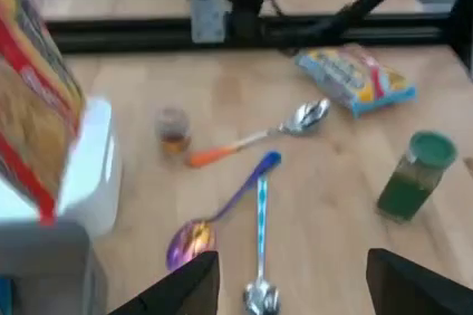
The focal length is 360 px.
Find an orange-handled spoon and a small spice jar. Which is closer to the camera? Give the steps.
Orange-handled spoon: pixel (302, 123), depth: about 48.0 cm
Small spice jar: pixel (428, 156), depth: about 33.7 cm
Compare the depths: 33.7 < 48.0
Closer: small spice jar
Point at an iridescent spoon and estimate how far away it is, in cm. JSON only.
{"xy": [193, 239], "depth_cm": 38.0}
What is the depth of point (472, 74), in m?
0.575
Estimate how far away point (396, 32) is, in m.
0.610
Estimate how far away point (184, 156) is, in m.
0.456
